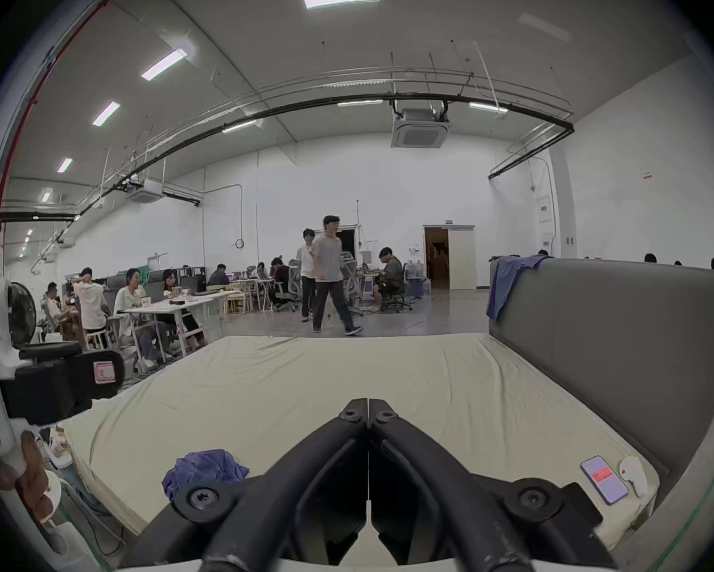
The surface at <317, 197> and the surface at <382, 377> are 7356 mm apart.
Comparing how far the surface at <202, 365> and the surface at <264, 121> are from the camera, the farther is the surface at <264, 121>.
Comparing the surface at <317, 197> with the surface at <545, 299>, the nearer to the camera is the surface at <545, 299>.
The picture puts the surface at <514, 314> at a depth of 1093 mm.
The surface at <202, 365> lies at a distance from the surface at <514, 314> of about 1765 mm.
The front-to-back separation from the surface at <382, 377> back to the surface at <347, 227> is 6424 mm.
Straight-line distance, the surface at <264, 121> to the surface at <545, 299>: 6925 mm.
